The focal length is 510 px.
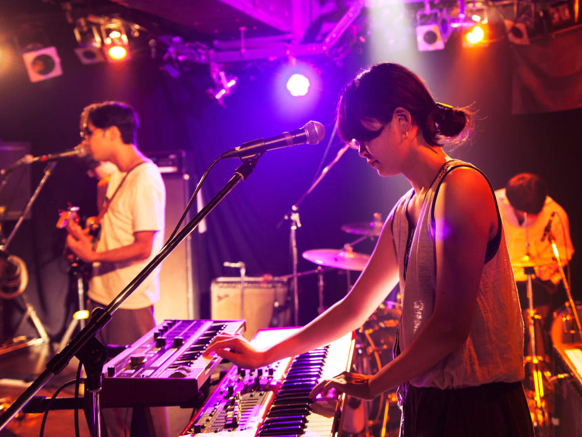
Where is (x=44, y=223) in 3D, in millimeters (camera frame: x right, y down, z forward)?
(-3472, 71, 7439)

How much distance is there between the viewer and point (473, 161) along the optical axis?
6147mm

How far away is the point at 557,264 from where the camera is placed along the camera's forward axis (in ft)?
12.9

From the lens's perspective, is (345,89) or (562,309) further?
(562,309)

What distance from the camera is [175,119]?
719cm

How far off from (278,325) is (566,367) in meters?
3.57

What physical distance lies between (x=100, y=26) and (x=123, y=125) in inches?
141

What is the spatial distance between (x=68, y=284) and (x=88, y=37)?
3.41 meters

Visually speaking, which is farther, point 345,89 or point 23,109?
point 23,109

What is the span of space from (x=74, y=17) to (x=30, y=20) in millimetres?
976

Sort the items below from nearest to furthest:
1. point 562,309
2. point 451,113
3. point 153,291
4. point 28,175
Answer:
1. point 451,113
2. point 153,291
3. point 562,309
4. point 28,175

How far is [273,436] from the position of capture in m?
1.51

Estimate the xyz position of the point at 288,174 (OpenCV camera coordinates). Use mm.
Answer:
(-33, -603, 6951)

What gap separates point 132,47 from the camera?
6758 millimetres

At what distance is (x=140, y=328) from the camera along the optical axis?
3.17 meters

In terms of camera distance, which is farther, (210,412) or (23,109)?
(23,109)

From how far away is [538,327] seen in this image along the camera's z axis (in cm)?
428

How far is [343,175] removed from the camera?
6.70 metres

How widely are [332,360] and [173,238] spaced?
3.00ft

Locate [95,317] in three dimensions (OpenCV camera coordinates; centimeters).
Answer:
(-53, 27, 143)

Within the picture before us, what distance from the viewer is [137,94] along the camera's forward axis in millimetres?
7249

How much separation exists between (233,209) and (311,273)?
1.44m

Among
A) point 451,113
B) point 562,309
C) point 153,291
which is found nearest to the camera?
point 451,113
